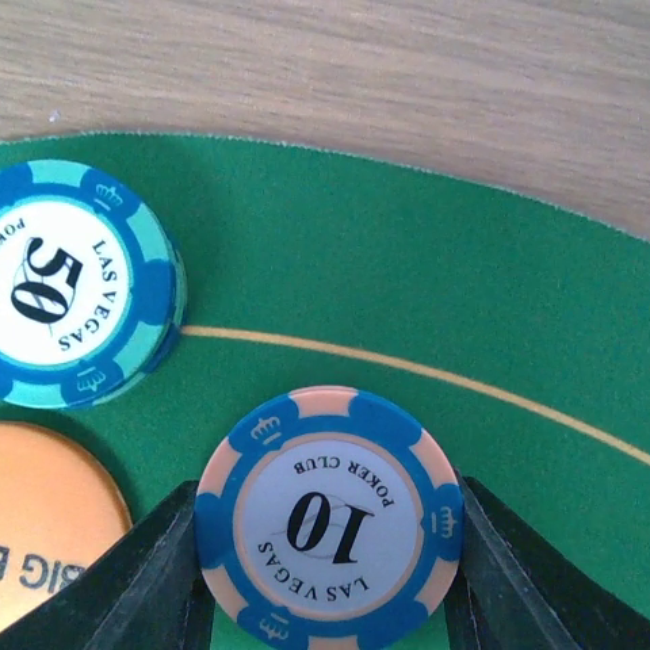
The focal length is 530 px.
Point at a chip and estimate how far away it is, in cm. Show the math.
Location: (328, 504)
Endpoints: (195, 515), (462, 519)
Apparent size = sqrt((462 - 195)**2 + (519 - 515)**2) = 267 px
True size ~ 3.9 cm
Distance = focal length * true size / apparent size = 530 * 3.9 / 267 = 7.7 cm
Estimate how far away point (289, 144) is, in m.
0.10
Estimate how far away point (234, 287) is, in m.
0.10
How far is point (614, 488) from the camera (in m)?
0.10
